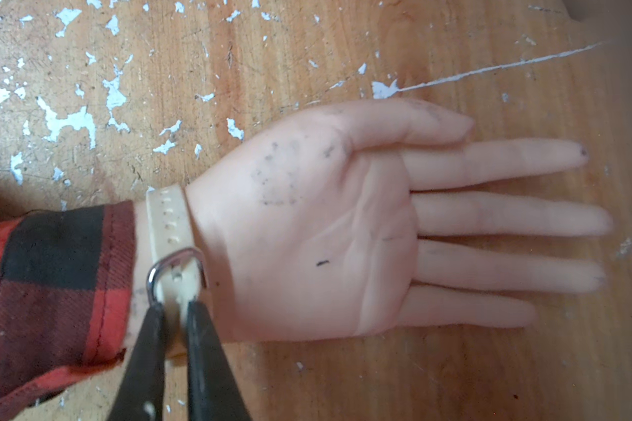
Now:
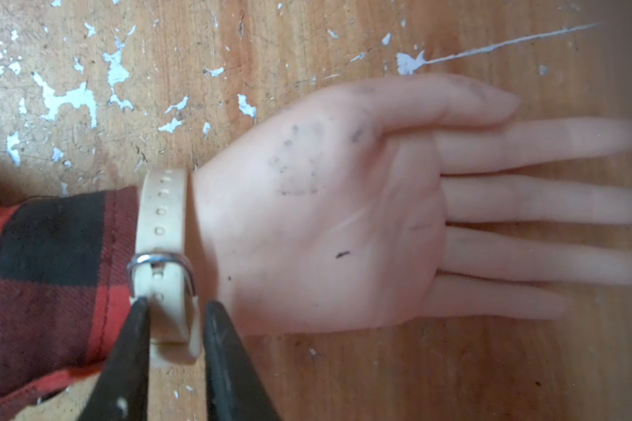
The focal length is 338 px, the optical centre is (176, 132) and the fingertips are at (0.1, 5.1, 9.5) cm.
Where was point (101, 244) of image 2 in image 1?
[99, 250]
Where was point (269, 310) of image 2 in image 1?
[254, 315]
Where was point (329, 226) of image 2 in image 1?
[308, 235]
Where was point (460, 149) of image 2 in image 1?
[425, 167]
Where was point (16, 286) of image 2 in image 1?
[21, 288]
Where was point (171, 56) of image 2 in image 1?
[165, 83]
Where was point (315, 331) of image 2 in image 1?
[299, 338]
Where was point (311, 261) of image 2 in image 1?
[293, 268]
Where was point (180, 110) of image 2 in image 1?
[174, 133]
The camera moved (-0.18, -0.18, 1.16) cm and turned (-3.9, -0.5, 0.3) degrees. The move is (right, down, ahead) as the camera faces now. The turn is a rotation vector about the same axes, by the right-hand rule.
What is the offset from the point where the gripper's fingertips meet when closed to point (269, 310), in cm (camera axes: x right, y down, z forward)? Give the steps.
In image 1: (254, 315)
Lens distortion: small, but non-square pixels can throw off triangulation
Estimated depth ≈ 11.9 cm
Right of the camera ≈ 3.3 cm
Down from the camera ≈ 5.9 cm
Offset = (right, down, depth) − fingertips = (3.3, 5.9, 11.9) − (0.1, 5.1, 9.5) = (3.2, 0.8, 2.4) cm
Is that point where the fingertips would close? no
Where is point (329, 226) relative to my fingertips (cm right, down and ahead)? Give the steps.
In image 1: (308, 235)
Lens distortion: small
With the camera's turn undone = (308, 235) rotated by (3.9, 0.5, -0.3) degrees = (309, 210)
Disparity in x = 309 − 329 = -20 px
Pixels from centre = 309 − 176 = 133 px
Depth = (focal length × move right − pixels from centre × move ahead) ÷ disparity = (338 × (-0.18) − 133 × 1.16) ÷ (-20) = (-60.84 − 154.28) ÷ (-20) = -215.12 ÷ (-20) = 10.8 cm
Right of the camera ≈ 4.9 cm
Down from the camera ≈ 2.8 cm
Offset = (right, down, depth) − fingertips = (4.9, 2.8, 10.8) − (0.1, 5.1, 9.5) = (4.8, -2.3, 1.3) cm
Is that point where the fingertips would close? no
